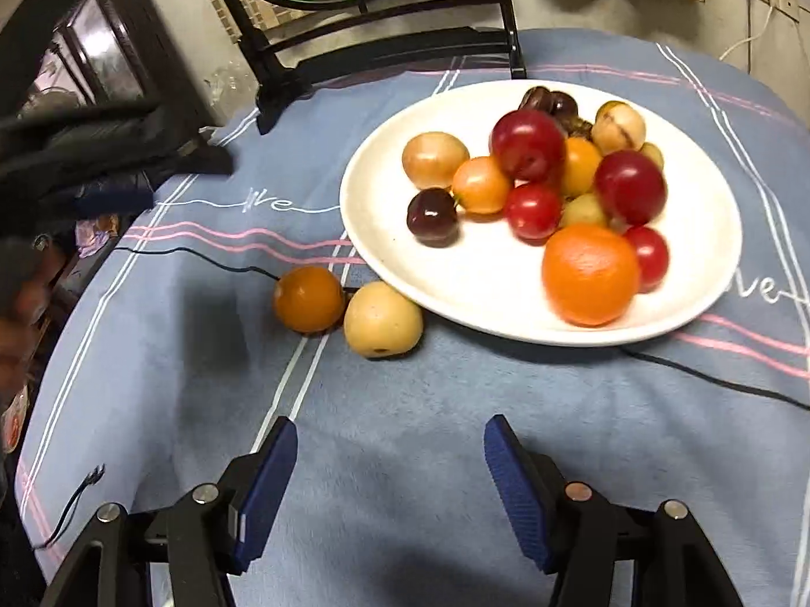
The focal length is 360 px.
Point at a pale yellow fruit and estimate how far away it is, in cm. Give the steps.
Pixel: (383, 325)
Opposite edges: (349, 302), (412, 347)
Size in pixels = sqrt((412 - 349)^2 + (347 - 302)^2) = 77 px
Physical size ≈ 3.7 cm
Depth = focal length * physical size / size in pixels = 360 * 3.7 / 77 = 17.3 cm
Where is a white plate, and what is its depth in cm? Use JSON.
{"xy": [483, 283], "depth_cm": 17.9}
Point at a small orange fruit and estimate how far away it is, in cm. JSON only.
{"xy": [589, 265], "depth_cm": 12.6}
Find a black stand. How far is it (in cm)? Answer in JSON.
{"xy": [282, 83], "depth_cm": 41.5}
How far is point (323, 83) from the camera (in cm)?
44.4
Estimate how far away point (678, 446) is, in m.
0.112
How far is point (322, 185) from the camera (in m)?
0.281
